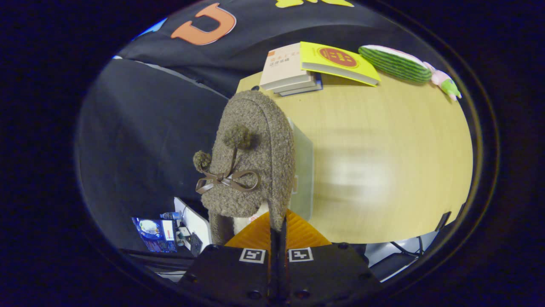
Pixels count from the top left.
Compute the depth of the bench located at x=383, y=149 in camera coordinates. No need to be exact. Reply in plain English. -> The estimated depth of the bench located at x=383, y=149 from the camera is 298 mm.
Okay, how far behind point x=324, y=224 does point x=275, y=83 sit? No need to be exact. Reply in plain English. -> The extra depth of point x=275, y=83 over point x=324, y=224 is 55 mm.
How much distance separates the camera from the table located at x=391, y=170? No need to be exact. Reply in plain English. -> The range from the camera to the table located at x=391, y=170 is 277 mm.
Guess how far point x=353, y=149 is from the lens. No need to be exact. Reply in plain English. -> The estimated depth of point x=353, y=149 from the camera is 345 mm.
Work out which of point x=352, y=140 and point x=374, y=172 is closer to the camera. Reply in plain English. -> In this photo, of point x=352, y=140 and point x=374, y=172, the one closer to the camera is point x=374, y=172.
